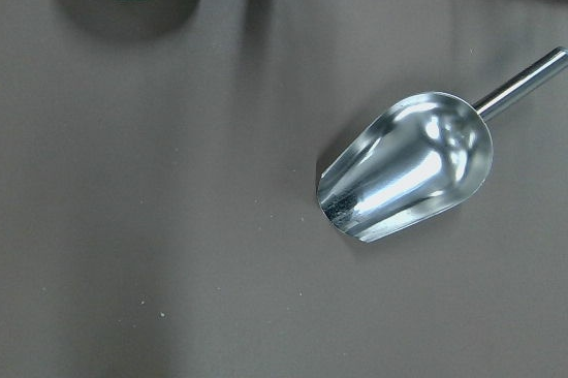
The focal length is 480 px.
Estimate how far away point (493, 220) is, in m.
0.428
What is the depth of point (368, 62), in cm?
44.2
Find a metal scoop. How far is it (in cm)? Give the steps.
Location: (421, 158)
Opposite edges: (427, 92), (474, 193)
Apparent size = √((474 − 427)² + (193 − 92)²) = 111 px
Actual size ≈ 9.1 cm
Depth = focal length × actual size ÷ apparent size = 480 × 9.1 ÷ 111 = 39.4 cm
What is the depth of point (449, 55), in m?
0.448
